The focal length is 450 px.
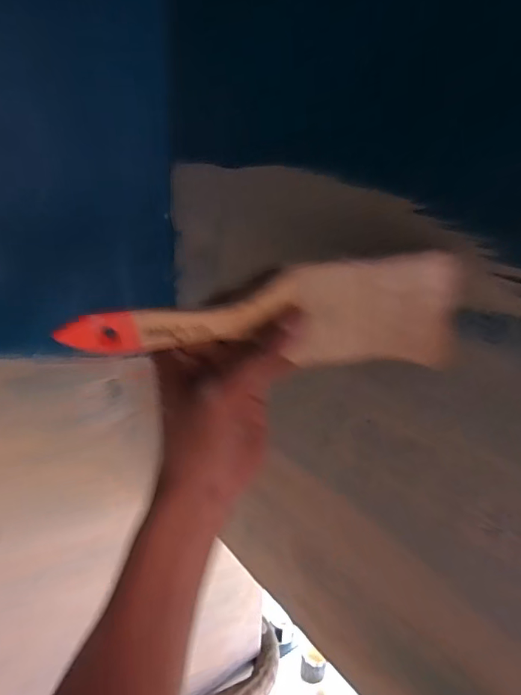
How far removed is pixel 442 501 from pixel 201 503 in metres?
0.142

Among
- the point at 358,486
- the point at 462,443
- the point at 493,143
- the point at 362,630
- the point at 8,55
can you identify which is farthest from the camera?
the point at 8,55

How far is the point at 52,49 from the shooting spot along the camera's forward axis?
1.816ft

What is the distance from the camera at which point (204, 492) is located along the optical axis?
24.9 centimetres

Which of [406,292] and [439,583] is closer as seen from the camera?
[406,292]

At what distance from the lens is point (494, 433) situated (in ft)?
0.753

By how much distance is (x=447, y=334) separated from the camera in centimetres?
24.0

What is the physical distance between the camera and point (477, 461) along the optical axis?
24.0 cm

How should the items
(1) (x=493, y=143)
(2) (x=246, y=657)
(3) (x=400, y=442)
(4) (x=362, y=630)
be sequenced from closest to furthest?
(1) (x=493, y=143) → (3) (x=400, y=442) → (4) (x=362, y=630) → (2) (x=246, y=657)

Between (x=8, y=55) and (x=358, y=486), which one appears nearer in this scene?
(x=358, y=486)

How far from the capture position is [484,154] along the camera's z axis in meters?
0.222

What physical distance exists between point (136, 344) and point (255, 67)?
0.862 feet

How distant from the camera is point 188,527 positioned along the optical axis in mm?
253

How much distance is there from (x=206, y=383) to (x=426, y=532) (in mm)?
172

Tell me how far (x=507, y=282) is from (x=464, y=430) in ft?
0.274

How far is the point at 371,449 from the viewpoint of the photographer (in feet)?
0.999

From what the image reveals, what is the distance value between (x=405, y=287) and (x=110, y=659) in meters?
0.278

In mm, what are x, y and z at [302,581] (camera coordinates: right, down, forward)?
(39, 216, 413)

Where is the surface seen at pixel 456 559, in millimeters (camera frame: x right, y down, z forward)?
(117, 126, 266)

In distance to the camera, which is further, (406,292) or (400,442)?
(400,442)

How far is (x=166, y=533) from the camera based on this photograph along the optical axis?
25.0cm

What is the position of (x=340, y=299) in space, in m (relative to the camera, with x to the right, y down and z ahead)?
(0.042, -0.025, 0.233)

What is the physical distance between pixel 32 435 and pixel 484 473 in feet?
1.648
